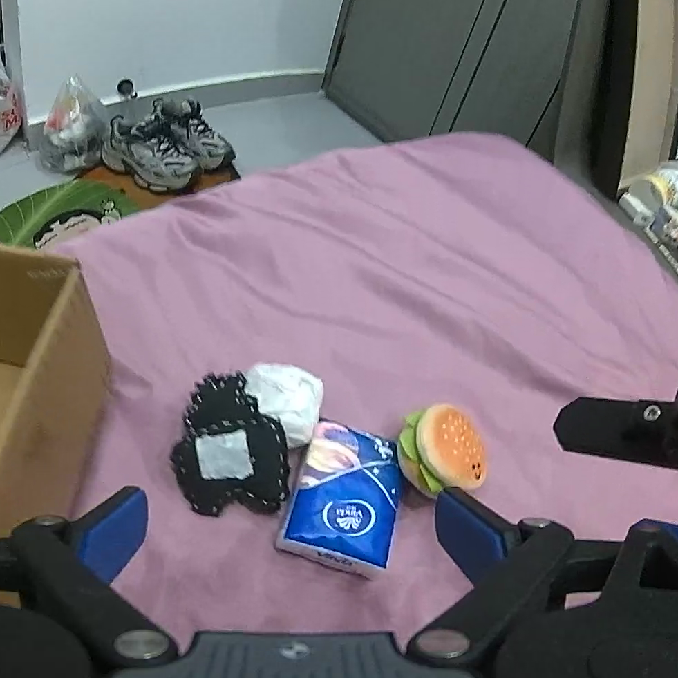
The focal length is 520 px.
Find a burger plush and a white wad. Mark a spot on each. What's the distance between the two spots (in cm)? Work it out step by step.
Burger plush: at (446, 450), depth ~ 23.9 cm
White wad: at (289, 396), depth ~ 25.7 cm
Difference in the image plane ~ 8.0 cm
Depth difference = 25.7 - 23.9 = 1.8 cm
Distance = sqrt(difference in the image plane**2 + depth difference**2) = sqrt(8.0**2 + 1.8**2) = 8.2 cm
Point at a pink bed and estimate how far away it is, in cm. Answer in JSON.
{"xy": [437, 270], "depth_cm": 35.5}
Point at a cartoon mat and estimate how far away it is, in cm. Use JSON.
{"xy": [57, 222], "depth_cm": 93.0}
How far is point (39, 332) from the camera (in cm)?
23.4
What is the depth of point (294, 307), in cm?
32.0
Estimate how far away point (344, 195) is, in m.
0.385
